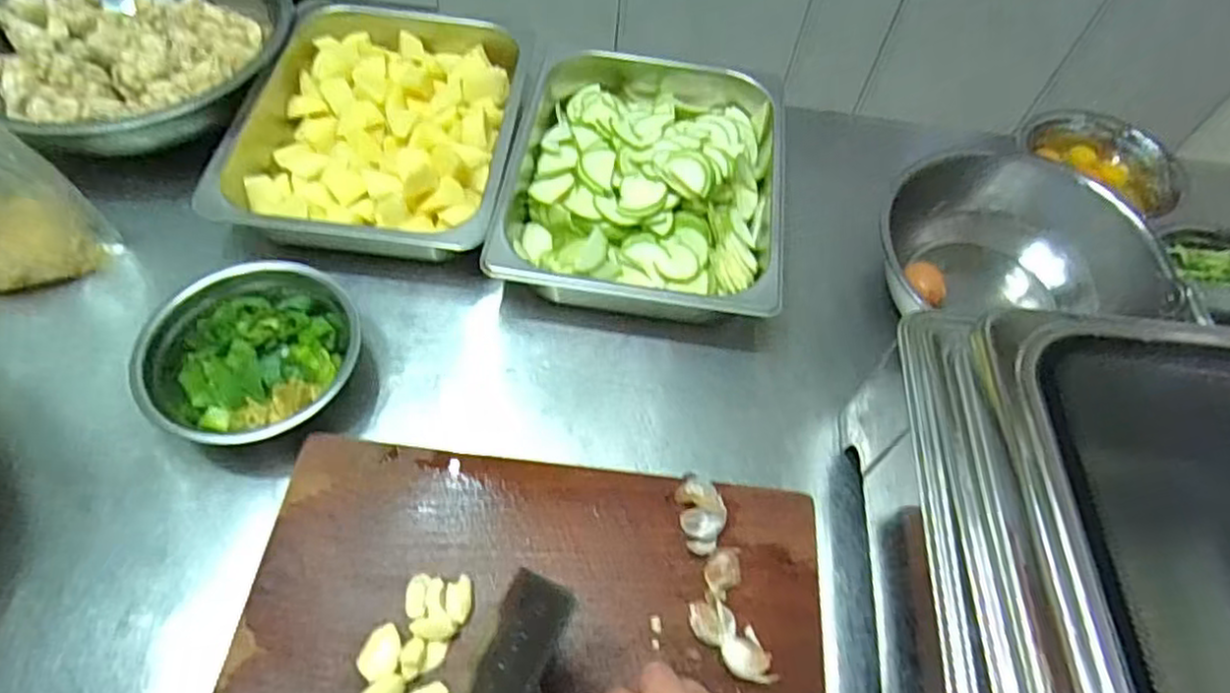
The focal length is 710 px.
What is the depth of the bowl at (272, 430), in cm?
58.7
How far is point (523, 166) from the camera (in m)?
0.678
